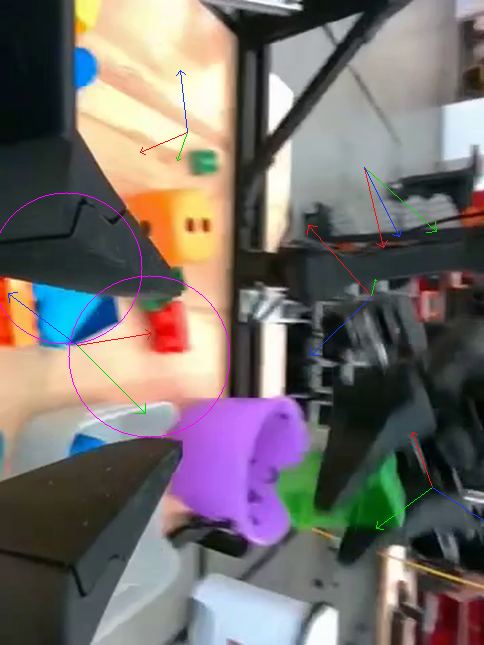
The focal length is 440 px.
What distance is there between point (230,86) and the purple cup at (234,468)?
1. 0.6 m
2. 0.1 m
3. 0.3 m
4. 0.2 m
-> 1
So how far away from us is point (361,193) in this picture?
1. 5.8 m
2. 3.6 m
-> 2
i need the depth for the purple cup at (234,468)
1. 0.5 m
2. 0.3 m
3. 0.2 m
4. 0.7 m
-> 1
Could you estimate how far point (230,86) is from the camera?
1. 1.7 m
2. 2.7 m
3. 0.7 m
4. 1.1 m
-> 3
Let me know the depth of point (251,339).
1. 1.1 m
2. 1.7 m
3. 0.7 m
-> 3
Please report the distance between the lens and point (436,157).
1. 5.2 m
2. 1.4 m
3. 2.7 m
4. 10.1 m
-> 1
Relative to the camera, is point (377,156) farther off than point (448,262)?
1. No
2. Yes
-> 2
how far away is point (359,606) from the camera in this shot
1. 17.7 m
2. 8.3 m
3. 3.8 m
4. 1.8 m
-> 3
